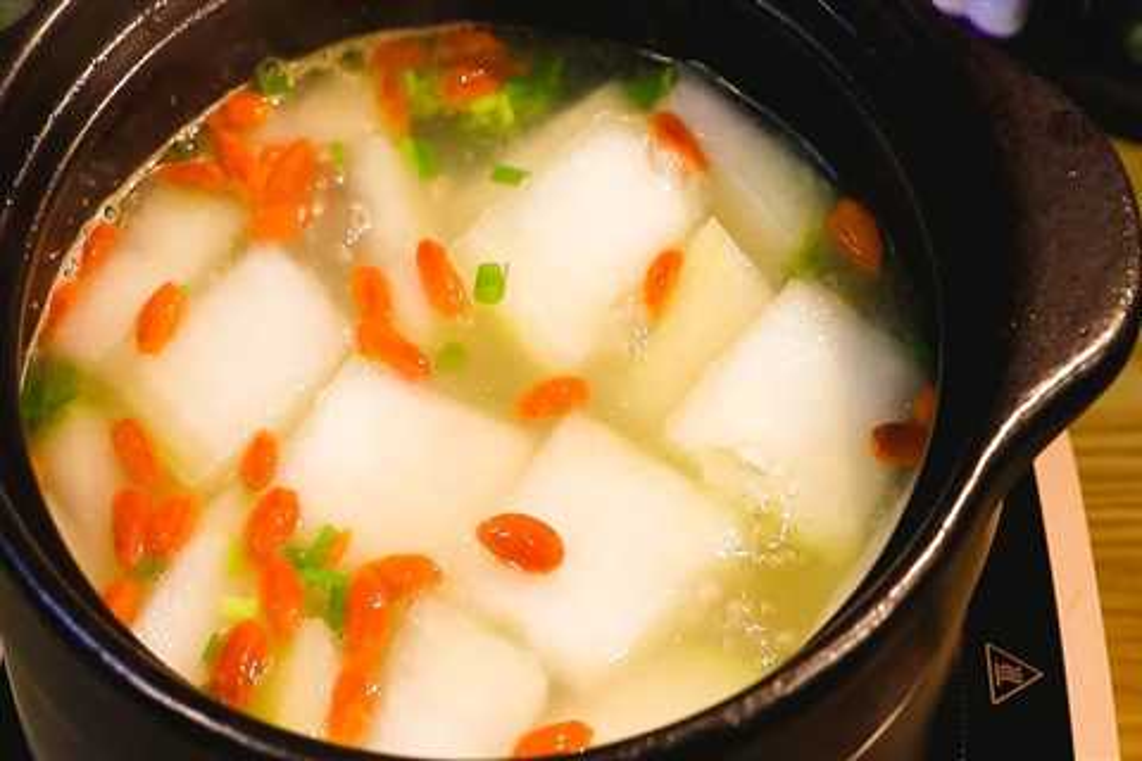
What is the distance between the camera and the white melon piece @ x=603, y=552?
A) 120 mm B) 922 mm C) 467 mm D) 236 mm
C
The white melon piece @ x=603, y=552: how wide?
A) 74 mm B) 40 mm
B
